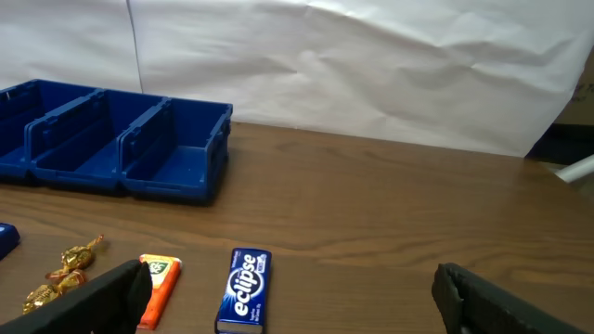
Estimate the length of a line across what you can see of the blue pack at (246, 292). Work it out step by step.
Real size: about 3.4 cm
Opposite edges: (225, 290), (266, 294)
Size in the image = sqrt((266 - 225)^2 + (294 - 290)^2) = 41 px
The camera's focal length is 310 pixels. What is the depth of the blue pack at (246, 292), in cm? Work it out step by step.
Distance = focal length * real size / size in the image = 310 * 3.4 / 41 = 25.7 cm
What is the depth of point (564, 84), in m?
0.558
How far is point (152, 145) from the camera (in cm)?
40.7
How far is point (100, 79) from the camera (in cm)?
57.6
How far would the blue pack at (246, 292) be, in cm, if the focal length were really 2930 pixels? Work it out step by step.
Distance = focal length * real size / size in the image = 2930 * 3.4 / 41 = 243.0 cm
